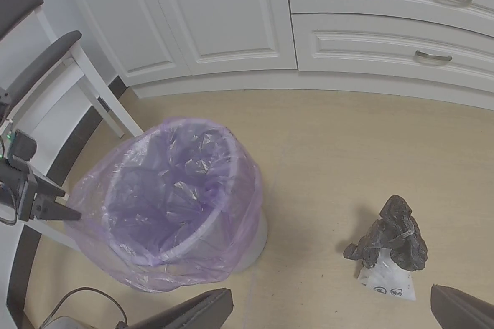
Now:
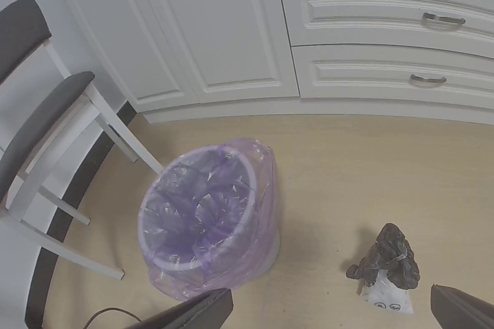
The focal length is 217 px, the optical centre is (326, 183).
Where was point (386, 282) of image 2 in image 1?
[388, 263]
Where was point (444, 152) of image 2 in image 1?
[447, 134]
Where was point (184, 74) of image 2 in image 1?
[177, 43]
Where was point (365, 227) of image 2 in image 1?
[364, 206]
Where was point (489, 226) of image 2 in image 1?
[493, 211]
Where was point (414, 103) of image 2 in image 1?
[417, 82]
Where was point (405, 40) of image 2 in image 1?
[411, 13]
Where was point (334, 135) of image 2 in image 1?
[332, 111]
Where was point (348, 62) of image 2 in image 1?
[350, 33]
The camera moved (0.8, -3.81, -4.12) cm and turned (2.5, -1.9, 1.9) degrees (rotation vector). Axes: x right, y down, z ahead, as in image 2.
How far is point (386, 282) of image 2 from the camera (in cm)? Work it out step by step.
In image 1: (388, 263)
Lens distortion: too large to triangulate
Depth ≈ 37.2 cm
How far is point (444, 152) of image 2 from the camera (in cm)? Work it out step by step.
In image 1: (447, 134)
Lens distortion: too large to triangulate
Depth ≈ 63.0 cm
